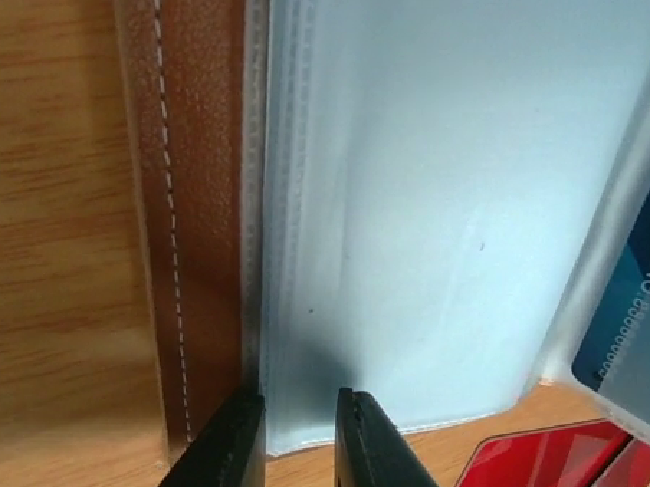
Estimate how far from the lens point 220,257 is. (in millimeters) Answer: I'd estimate 78 mm.
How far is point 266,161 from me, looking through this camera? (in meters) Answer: That's 0.072 m.
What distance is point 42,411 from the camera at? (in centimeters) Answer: Point 42,411 sits about 8.3 cm away.
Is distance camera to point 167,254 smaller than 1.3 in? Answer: No.
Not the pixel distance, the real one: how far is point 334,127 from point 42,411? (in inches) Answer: Somewhere around 2.4 in.
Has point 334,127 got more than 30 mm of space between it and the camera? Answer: Yes.
